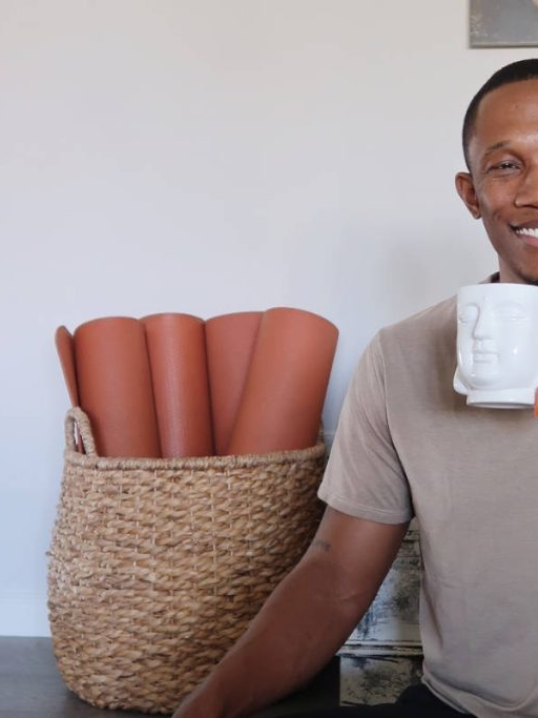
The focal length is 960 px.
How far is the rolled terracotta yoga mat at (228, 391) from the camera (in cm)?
202.0
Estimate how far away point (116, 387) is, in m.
1.96
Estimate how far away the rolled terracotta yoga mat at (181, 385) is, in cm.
199.0
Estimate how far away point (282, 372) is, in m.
1.91
